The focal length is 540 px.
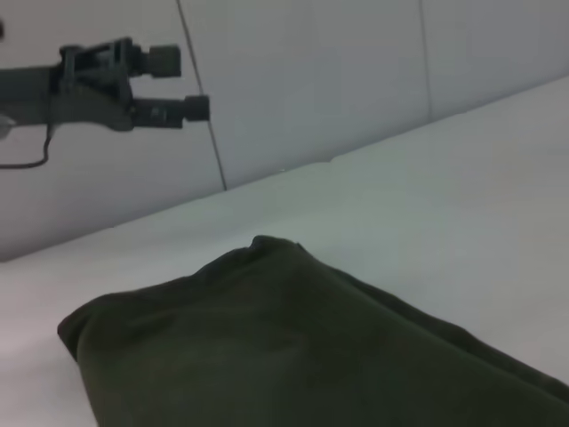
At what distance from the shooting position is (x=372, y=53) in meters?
0.841

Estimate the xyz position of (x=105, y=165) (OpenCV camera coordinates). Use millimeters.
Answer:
(-244, -66, 717)

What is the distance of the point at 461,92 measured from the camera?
936mm

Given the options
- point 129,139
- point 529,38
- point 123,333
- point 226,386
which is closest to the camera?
point 226,386

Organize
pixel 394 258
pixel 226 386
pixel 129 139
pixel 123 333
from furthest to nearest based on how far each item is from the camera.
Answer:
1. pixel 129 139
2. pixel 394 258
3. pixel 123 333
4. pixel 226 386

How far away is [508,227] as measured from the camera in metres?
0.502

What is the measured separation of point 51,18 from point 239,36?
23.7 centimetres

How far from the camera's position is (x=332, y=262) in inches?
19.71

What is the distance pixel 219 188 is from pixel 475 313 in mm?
482

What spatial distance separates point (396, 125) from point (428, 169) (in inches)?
8.74

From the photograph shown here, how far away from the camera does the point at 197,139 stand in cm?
75.9

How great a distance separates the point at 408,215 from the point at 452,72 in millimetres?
446

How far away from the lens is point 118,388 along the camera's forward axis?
1.204 feet

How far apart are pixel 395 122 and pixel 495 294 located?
0.534m

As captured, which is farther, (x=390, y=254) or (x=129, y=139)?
(x=129, y=139)

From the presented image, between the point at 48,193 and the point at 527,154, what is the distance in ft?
1.985

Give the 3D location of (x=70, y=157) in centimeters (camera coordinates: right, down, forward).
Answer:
(-28.0, -7.5, 69.5)

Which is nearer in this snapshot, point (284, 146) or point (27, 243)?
point (27, 243)

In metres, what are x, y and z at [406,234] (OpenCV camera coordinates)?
(0.114, 0.018, 0.528)

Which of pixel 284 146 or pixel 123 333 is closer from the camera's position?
pixel 123 333

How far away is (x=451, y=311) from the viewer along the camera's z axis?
0.393 m

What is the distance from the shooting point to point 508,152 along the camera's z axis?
27.56 inches

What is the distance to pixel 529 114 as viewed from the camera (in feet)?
2.757
